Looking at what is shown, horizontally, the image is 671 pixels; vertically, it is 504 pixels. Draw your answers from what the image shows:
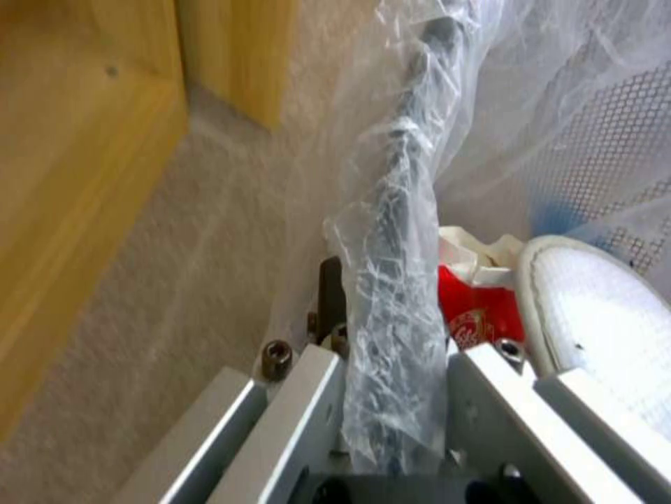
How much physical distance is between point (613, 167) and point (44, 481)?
1.820 feet

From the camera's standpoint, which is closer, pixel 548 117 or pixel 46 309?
pixel 548 117

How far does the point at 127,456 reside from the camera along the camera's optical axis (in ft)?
1.31

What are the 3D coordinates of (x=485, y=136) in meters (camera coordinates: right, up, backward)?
(0.086, 0.050, -0.192)

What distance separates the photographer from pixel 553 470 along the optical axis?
0.06 m

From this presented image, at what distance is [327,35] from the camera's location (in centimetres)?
68.7

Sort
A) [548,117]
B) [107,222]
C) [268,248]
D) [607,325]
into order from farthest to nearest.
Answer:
[268,248] → [107,222] → [548,117] → [607,325]

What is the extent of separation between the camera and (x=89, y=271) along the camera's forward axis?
417 millimetres

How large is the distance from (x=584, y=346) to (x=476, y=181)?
0.304 feet

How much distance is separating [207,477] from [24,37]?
55.9cm

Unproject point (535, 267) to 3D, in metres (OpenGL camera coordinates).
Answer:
(0.100, -0.005, -0.169)

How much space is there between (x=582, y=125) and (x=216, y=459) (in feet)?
0.67

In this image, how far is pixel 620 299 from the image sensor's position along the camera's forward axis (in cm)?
16.4

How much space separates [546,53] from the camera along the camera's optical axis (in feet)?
0.53

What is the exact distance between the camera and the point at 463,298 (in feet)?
0.57

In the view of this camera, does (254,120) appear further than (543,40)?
Yes

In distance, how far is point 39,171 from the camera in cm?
38.3
